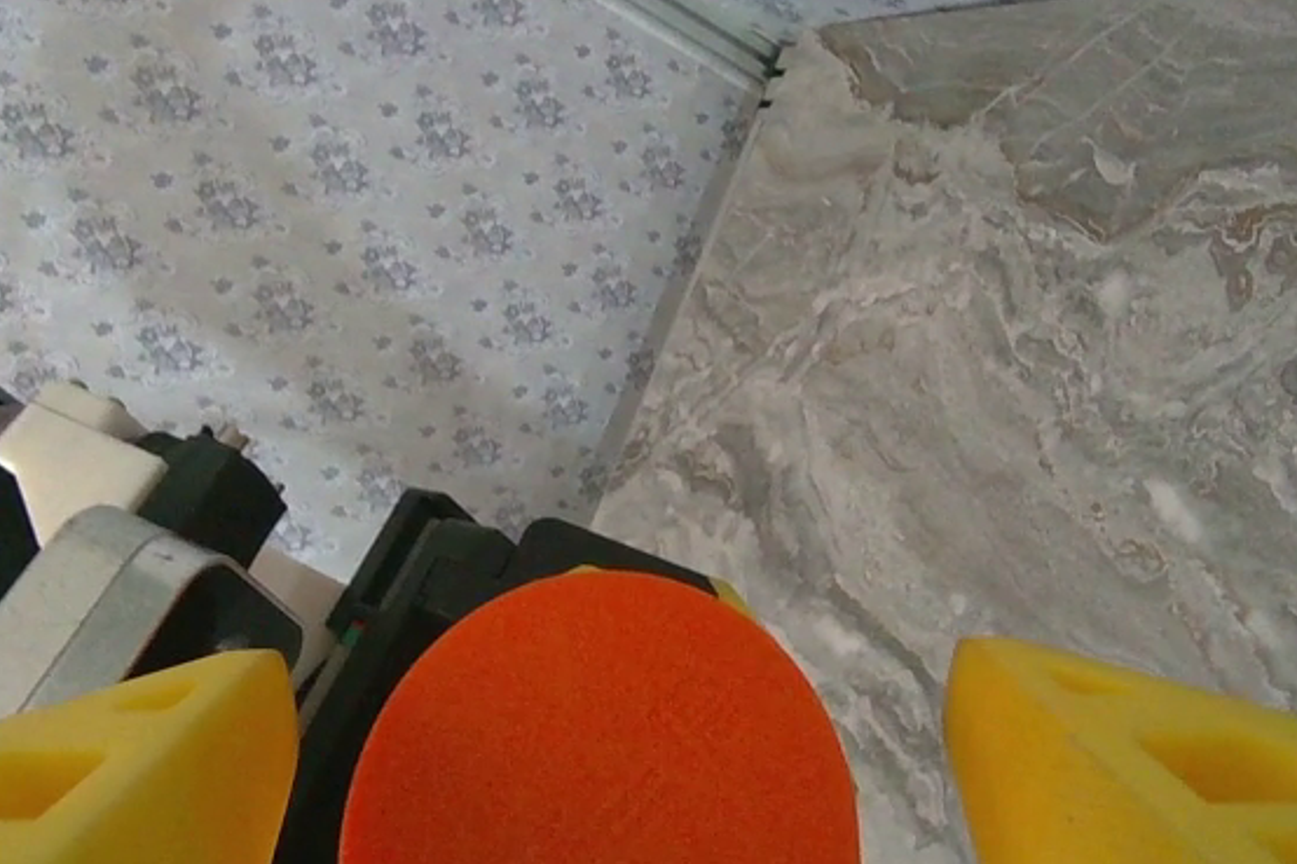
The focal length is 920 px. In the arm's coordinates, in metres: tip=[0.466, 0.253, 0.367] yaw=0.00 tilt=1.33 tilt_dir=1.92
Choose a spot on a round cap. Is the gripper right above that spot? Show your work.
Round cap: at (602, 750)
Where the gripper would land: (619, 686)
Gap right in the picture ≈ 0.002 m
Gap up in the picture ≈ -0.007 m
Picture right, in the arm's axes = (cos(yaw), sin(yaw)) = (cos(0.00), sin(0.00)) = (1.000, 0.000)
Picture up, in the arm's axes = (-sin(yaw), cos(yaw)) = (0.000, 1.000)
Move = gap right · picture right + gap up · picture up = 0.002 · (1.000, 0.000) + (-0.007) · (0.000, 1.000) = (0.002, -0.007) m
New position = tip + move = (0.466, 0.253) + (0.002, -0.007) = (0.468, 0.246) m
Length of the move = √(0.002² + (-0.007)²) = 0.007 m
Lined up (within 0.02 m)? 0.007 < 0.02, so yes
